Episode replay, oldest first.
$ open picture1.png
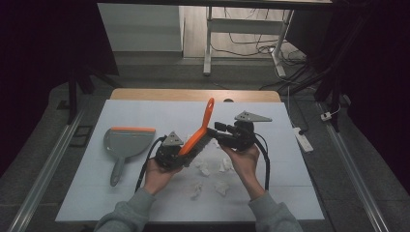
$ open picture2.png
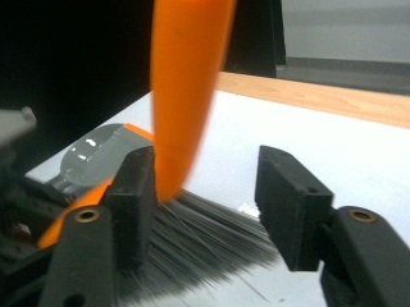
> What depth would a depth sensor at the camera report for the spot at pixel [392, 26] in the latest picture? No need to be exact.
150 centimetres
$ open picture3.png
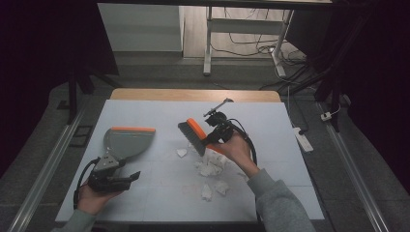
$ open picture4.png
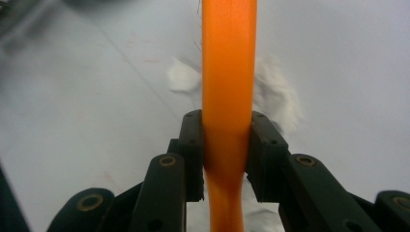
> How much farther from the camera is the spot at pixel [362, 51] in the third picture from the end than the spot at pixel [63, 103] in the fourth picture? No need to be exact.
142 centimetres
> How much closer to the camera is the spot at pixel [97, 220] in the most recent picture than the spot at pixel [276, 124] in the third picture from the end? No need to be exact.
35 centimetres
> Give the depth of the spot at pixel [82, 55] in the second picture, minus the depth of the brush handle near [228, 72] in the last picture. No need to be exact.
52 centimetres
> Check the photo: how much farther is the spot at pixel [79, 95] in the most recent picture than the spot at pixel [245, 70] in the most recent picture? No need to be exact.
15 centimetres
